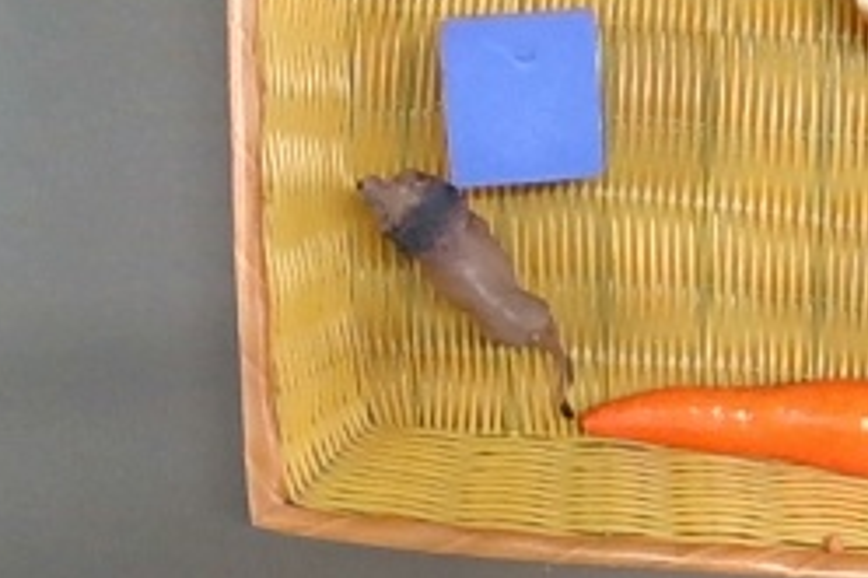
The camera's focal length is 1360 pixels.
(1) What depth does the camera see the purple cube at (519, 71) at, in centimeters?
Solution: 50.9
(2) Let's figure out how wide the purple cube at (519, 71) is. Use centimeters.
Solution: 5.8
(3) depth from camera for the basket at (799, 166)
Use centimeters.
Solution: 57.6
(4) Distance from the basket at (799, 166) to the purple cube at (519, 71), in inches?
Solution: 5.3
